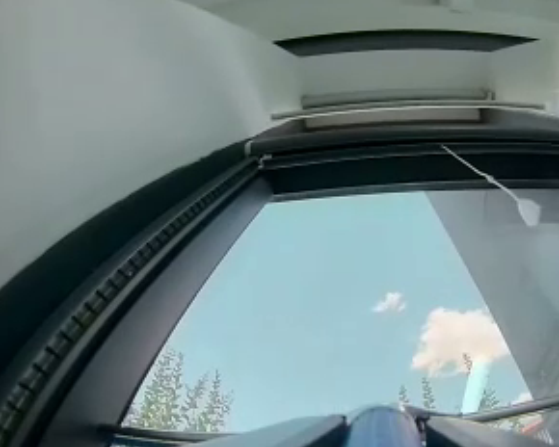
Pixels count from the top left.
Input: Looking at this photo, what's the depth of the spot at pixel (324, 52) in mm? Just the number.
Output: 1204
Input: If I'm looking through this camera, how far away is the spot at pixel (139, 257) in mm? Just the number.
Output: 278
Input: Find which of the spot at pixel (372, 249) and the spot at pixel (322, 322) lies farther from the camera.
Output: spot at pixel (372, 249)
